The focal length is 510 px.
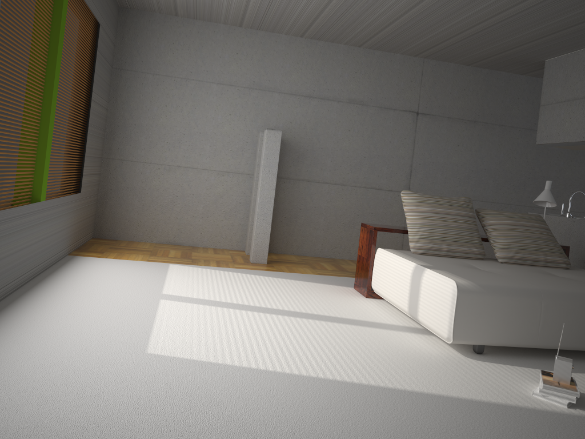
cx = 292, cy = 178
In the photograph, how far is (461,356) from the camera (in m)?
3.53

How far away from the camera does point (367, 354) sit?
3.36 metres

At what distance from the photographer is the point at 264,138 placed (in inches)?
250

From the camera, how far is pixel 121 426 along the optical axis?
6.88 feet

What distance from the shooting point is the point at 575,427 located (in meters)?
2.59

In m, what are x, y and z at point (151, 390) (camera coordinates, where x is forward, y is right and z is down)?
(2.46, -0.69, 1.03)

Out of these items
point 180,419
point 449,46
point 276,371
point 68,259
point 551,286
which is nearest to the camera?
point 180,419

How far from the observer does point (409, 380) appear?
2965 millimetres

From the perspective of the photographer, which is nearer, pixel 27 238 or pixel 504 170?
pixel 27 238

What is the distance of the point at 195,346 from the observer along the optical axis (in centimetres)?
313

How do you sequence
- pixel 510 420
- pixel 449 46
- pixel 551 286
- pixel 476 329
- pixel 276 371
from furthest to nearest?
pixel 449 46 → pixel 551 286 → pixel 476 329 → pixel 276 371 → pixel 510 420

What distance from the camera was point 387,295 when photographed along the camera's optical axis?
15.1ft

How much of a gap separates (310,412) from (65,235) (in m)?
3.79

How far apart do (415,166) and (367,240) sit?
9.32ft

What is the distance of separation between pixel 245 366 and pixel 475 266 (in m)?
2.53

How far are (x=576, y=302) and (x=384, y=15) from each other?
12.4 ft

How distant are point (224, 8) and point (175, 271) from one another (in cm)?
335

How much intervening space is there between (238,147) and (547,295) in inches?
180

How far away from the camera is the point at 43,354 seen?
2.74m

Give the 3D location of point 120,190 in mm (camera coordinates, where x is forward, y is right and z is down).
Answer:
(6878, -2338, 157)

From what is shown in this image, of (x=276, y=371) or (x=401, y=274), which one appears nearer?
(x=276, y=371)

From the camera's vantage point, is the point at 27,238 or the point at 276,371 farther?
the point at 27,238

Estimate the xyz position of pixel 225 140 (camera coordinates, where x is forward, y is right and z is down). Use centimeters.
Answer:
(713, -95, -55)
